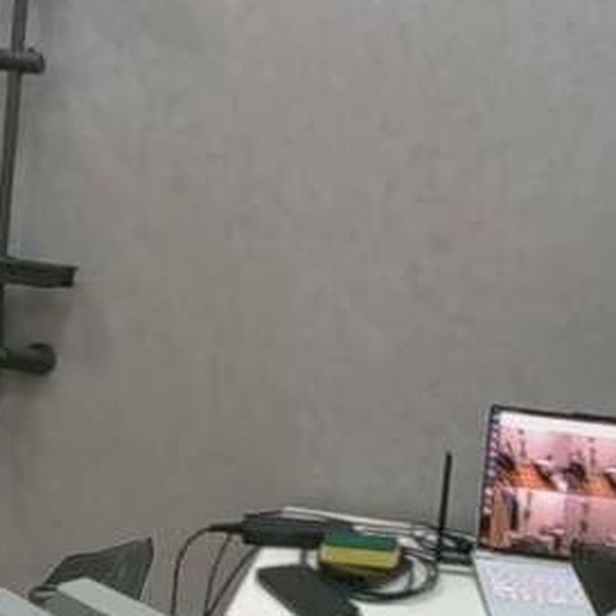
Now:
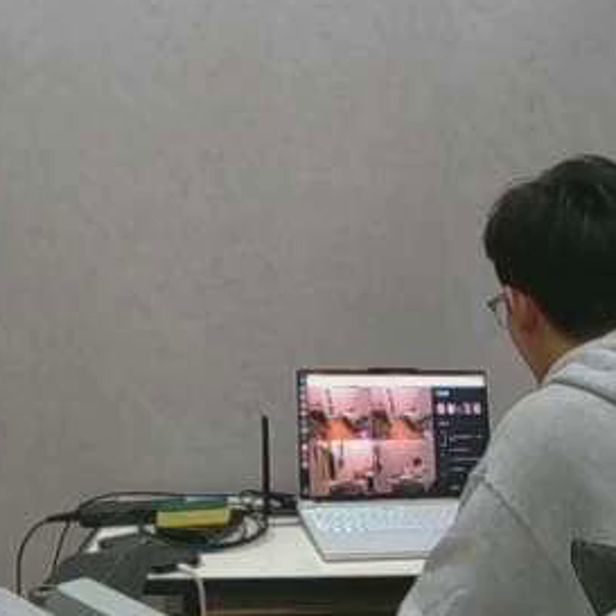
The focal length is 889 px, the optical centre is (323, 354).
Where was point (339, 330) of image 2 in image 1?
[543, 358]
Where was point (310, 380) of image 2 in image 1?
[504, 417]
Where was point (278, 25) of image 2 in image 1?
[516, 12]
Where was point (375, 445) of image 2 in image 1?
[568, 500]
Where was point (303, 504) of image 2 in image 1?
[479, 553]
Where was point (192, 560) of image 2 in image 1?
[351, 613]
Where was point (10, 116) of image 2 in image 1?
[217, 96]
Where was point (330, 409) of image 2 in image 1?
[522, 454]
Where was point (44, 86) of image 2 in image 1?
[255, 67]
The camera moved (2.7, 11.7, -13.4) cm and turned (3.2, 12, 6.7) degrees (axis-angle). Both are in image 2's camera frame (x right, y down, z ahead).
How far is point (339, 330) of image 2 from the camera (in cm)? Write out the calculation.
In image 1: (543, 358)
Lens distortion: small
Without the rotation = (543, 358) rotated by (-3.2, -12, -6.7) degrees = (355, 393)
Disparity in y = 393 - 330 = 63 px
Pixels from centre = 393 - 354 = 39 px
Depth = (focal length * move down - pixels from centre * move ahead) / disparity = (889 * 11.7 - 39 * (-13.4)) / 63 = (10401.3 - (-522.6)) / 63 = 10923.9 / 63 = 173.4 cm
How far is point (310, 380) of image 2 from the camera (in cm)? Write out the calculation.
In image 1: (504, 417)
Lens distortion: small
Without the rotation = (504, 417) rotated by (-3.2, -12, -6.7) degrees = (325, 455)
Disparity in y = 455 - 380 = 75 px
Pixels from centre = 455 - 354 = 101 px
Depth = (focal length * move down - pixels from centre * move ahead) / disparity = (889 * 11.7 - 101 * (-13.4)) / 75 = (10401.3 - (-1353.4)) / 75 = 11754.7 / 75 = 156.7 cm
